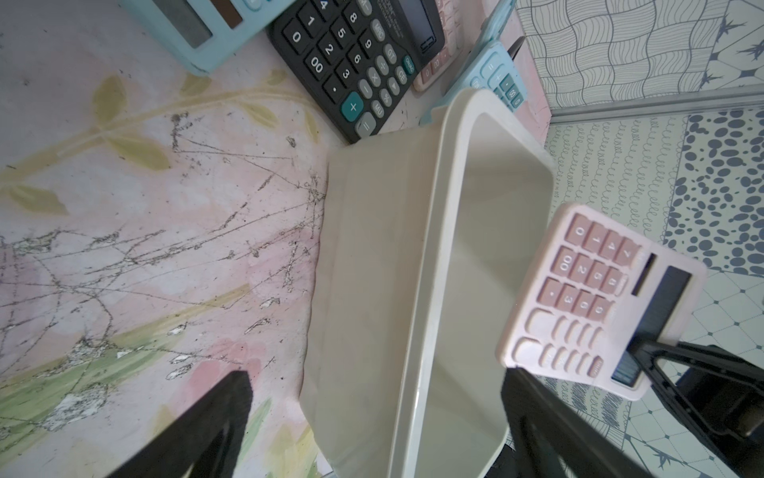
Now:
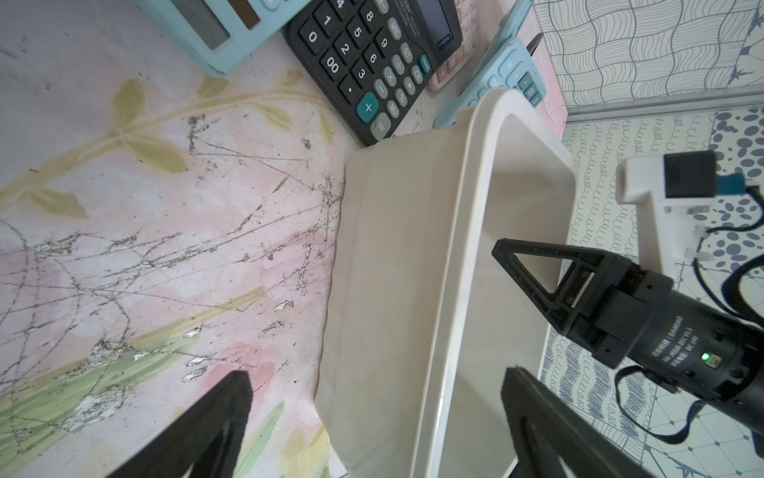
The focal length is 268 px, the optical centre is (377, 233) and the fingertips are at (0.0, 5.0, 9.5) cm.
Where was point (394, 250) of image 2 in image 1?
[375, 246]
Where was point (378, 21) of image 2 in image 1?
[361, 23]
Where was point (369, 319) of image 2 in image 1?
[353, 314]
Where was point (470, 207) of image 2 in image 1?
[444, 202]
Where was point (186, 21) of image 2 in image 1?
[168, 20]
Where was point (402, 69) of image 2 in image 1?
[386, 70]
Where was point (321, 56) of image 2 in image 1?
[305, 56]
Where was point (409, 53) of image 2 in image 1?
[393, 54]
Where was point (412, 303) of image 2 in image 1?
[392, 297]
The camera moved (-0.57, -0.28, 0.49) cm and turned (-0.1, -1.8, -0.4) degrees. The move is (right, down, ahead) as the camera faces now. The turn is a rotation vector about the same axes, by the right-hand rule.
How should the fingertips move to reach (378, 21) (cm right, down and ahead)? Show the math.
Same point in image 1: (361, 23)
Lens distortion: small
With the camera's turn undone = (361, 23) rotated by (0.1, 1.8, 0.4) degrees = (371, 22)
Disparity in x = 371 - 378 = -7 px, too small to triangulate
Depth ≈ 22.2 cm
Right of the camera ≈ 0.1 cm
Down from the camera ≈ -16.4 cm
From the fingertips = (right, down, depth) - fingertips = (0.1, -16.4, 22.2) - (0.0, 5.0, 9.5) = (0.1, -21.4, 12.7) cm
Between the fingers? no
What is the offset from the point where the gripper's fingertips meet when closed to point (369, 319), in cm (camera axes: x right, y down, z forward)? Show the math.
Same point in image 1: (353, 314)
Lens distortion: small
With the camera's turn undone = (353, 314) rotated by (0.1, 1.8, 0.4) degrees = (361, 313)
Disparity in x = 361 - 369 = -8 px, too small to triangulate
Depth ≈ 19.5 cm
Right of the camera ≈ -0.6 cm
Down from the camera ≈ 5.9 cm
From the fingertips = (right, down, depth) - fingertips = (-0.6, 5.9, 19.5) - (0.0, 5.0, 9.5) = (-0.6, 0.9, 10.0) cm
Between the fingers? no
